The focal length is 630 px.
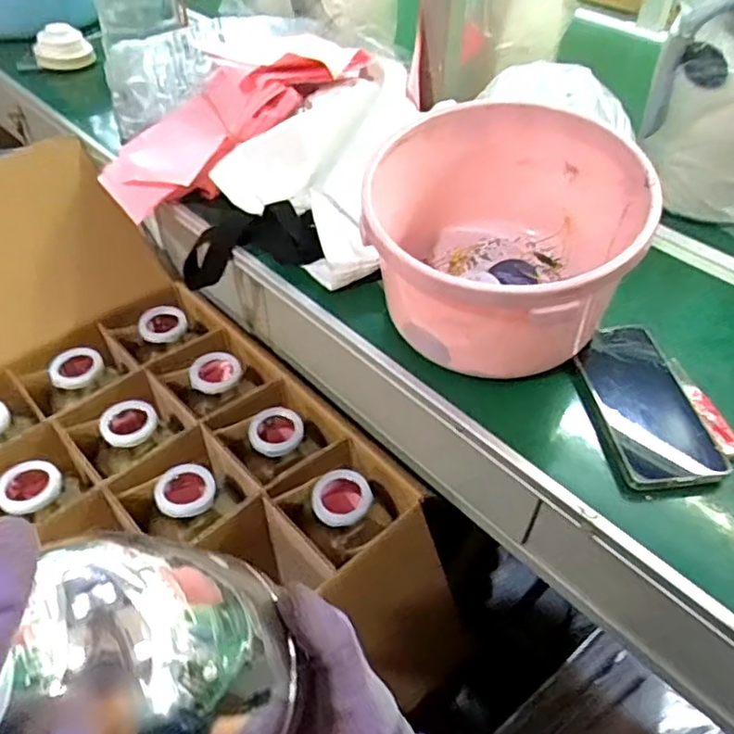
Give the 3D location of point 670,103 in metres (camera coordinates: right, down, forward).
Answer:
(0.331, -0.287, 0.687)

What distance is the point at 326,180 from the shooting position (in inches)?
25.98

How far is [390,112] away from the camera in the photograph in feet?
2.283

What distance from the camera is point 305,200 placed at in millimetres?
670

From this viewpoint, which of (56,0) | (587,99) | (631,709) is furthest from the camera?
(56,0)

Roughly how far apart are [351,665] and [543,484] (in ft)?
0.790

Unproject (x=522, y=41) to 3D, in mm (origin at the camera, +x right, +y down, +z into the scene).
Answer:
(205, -429, 831)

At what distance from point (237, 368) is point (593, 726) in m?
0.576

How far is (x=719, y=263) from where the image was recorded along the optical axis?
667mm

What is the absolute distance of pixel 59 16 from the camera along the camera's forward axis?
3.297 feet

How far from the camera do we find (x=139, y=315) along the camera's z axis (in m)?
0.819

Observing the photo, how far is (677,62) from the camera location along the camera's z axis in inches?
25.78

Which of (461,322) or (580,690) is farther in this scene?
(580,690)

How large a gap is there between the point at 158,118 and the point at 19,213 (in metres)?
0.207

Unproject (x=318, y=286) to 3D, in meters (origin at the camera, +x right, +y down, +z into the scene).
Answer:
(-0.048, -0.079, 0.625)

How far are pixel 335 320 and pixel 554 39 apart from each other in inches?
21.40

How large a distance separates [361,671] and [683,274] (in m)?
0.572

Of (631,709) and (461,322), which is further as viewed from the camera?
(631,709)

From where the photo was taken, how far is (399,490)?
651 mm

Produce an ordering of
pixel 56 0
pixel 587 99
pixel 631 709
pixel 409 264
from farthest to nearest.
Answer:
1. pixel 56 0
2. pixel 631 709
3. pixel 587 99
4. pixel 409 264

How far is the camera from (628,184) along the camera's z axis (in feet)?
1.663

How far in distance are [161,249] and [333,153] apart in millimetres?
334

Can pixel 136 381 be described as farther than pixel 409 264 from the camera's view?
Yes
